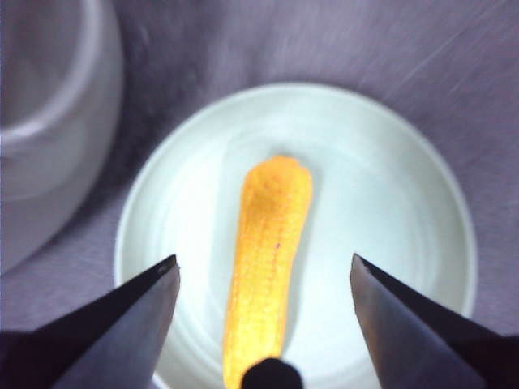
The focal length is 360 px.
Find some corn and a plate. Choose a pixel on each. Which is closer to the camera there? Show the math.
Corn: pixel (268, 259), depth ≈ 19.2 cm
Plate: pixel (389, 179), depth ≈ 22.9 cm
Compare the depths: 19.2 < 22.9
Answer: corn
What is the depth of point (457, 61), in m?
0.243
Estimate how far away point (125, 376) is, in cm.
9.0
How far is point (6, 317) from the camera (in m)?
0.228
